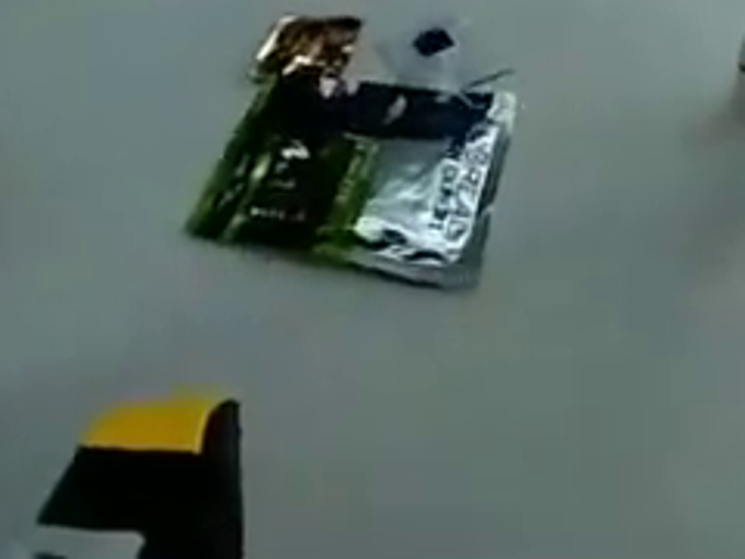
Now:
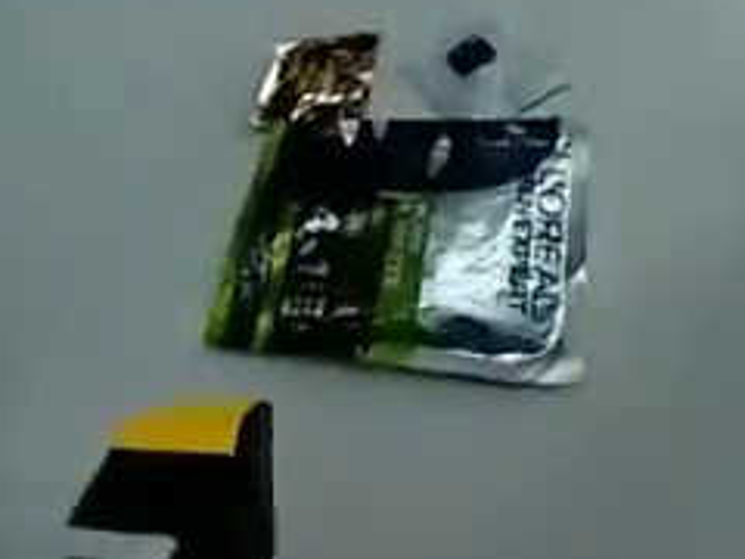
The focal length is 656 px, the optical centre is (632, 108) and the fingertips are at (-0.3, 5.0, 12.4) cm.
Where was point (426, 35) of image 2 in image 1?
[400, 23]
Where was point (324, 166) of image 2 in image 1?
[303, 111]
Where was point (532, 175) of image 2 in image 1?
[465, 133]
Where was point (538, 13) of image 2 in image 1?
[495, 13]
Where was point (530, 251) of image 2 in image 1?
[454, 187]
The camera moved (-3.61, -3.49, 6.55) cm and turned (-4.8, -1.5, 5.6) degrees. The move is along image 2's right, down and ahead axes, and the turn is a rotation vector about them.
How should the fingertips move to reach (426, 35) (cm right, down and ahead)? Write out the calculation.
Match in image 1: (400, 23)
Lens distortion: small
With the camera's turn undone = (400, 23) rotated by (4.8, 1.5, -5.6) degrees = (406, -10)
Disparity in y = -10 - 35 = -45 px
Pixels from centre = -10 - 108 = -118 px
Depth = (focal length × move down - pixels from centre × move ahead) / disparity = (656 × (-3.49) - (-118) × 6.55) / (-45) = (-2289.44 - (-772.9)) / (-45) = -1516.54 / (-45) = 33.7 cm
Right of the camera ≈ -11.0 cm
Down from the camera ≈ -3.9 cm
From the fingertips = (right, down, depth) - fingertips = (-11.0, -3.9, 33.7) - (-0.3, 5.0, 12.4) = (-10.7, -8.9, 21.3) cm
Would closing now pinch that exact spot? no
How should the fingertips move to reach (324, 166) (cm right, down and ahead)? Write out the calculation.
Match in image 1: (303, 111)
Lens distortion: significant, but it mostly cancels in the depth
With the camera's turn undone = (303, 111) rotated by (4.8, 1.5, -5.6) degrees = (323, 87)
Disparity in y = 87 - 166 = -79 px
Pixels from centre = 87 - 108 = -21 px
Depth = (focal length × move down - pixels from centre × move ahead) / disparity = (656 × (-3.49) - (-21) × 6.55) / (-79) = (-2289.44 - (-137.55)) / (-79) = -2151.89 / (-79) = 27.2 cm
Right of the camera ≈ -13.9 cm
Down from the camera ≈ 2.6 cm
From the fingertips = (right, down, depth) - fingertips = (-13.9, 2.6, 27.2) - (-0.3, 5.0, 12.4) = (-13.6, -2.4, 14.8) cm
Would closing now pinch that exact spot? no
